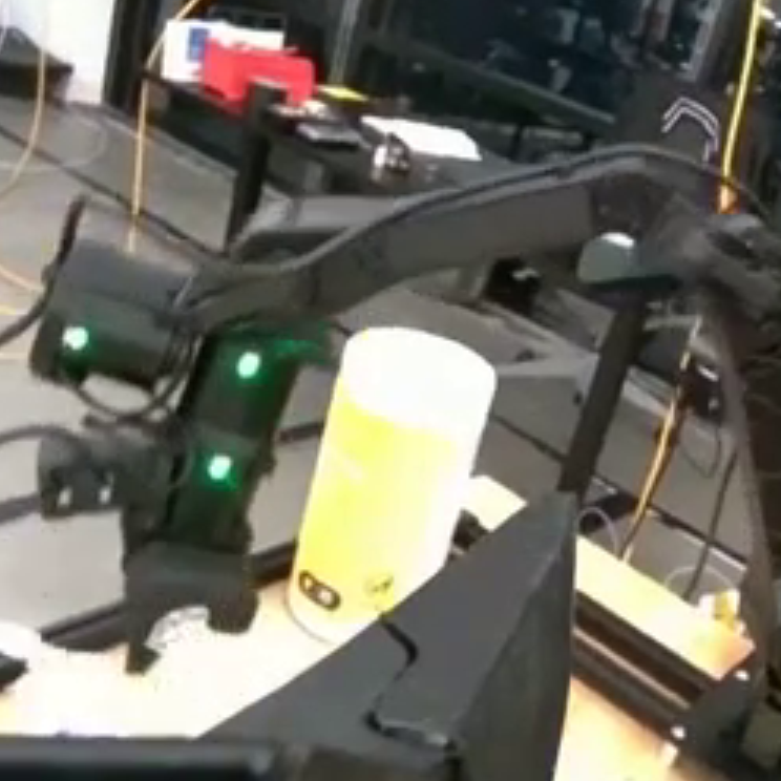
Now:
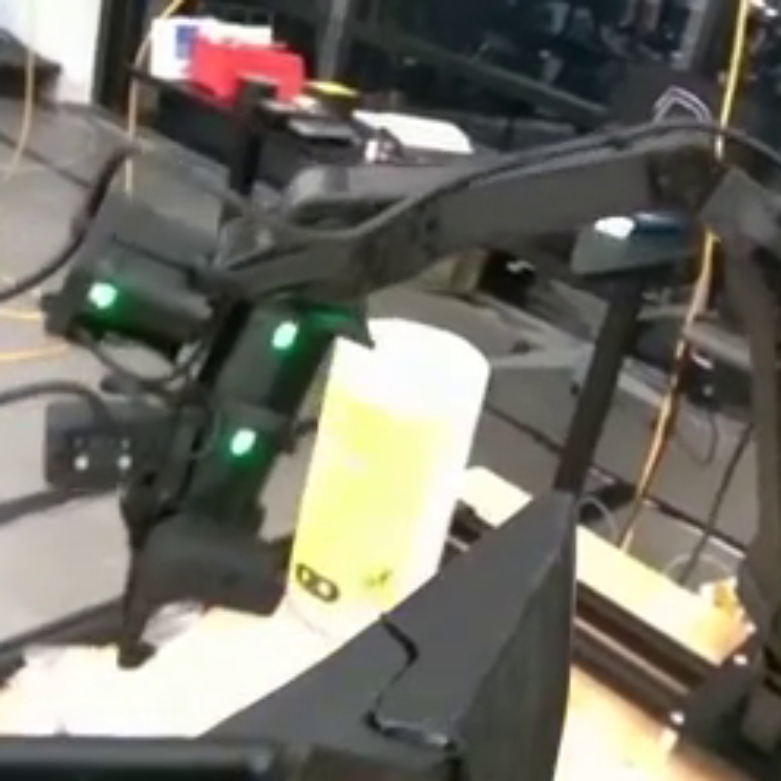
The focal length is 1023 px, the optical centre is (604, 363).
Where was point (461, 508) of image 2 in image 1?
[465, 517]
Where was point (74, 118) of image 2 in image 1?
[84, 118]
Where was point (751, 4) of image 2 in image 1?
[761, 17]
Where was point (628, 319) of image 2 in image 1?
[633, 329]
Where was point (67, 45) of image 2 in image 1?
[79, 46]
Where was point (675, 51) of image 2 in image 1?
[684, 62]
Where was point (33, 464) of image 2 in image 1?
[36, 463]
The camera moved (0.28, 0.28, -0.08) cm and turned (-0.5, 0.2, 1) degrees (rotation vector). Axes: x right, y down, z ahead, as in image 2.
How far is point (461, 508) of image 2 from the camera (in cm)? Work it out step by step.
Same point in image 1: (465, 517)
Lens distortion: small
With the camera's turn undone = (465, 517) rotated by (0.5, -0.2, -1) degrees = (464, 510)
Disparity in x = 464 - 461 = 3 px, too small to triangulate
Estimated depth ≈ 93.2 cm
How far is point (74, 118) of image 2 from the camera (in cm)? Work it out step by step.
Same point in image 1: (84, 118)
Lens distortion: small
With the camera's turn undone = (84, 118) rotated by (0.5, -0.2, -1) degrees = (74, 117)
Disparity in y = 117 - 118 = -1 px, too small to triangulate
Estimated depth ≈ 479.2 cm
